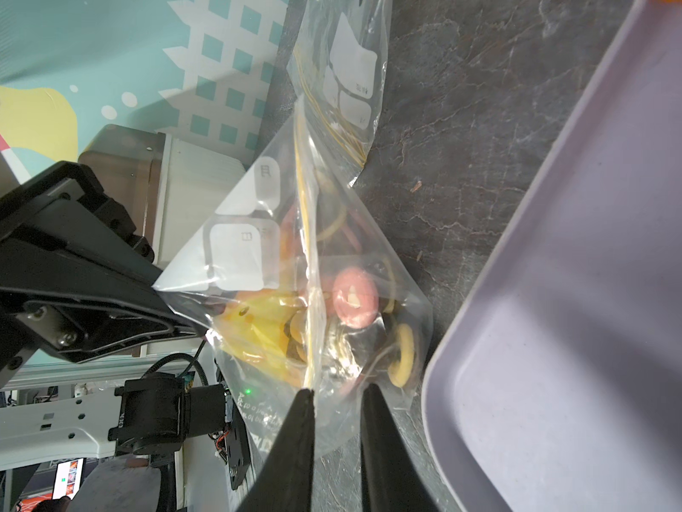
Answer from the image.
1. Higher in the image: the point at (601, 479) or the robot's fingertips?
In the image, the robot's fingertips appear higher than the point at (601, 479).
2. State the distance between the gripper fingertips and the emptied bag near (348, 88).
Measured from the fingertips, the emptied bag near (348, 88) is 7.2 in away.
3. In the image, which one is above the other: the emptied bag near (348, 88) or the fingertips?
In the image, the emptied bag near (348, 88) is above the fingertips.
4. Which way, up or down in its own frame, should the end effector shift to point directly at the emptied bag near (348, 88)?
In the end effector's frame, pointing straight at the emptied bag near (348, 88) requires the gripper to move up.
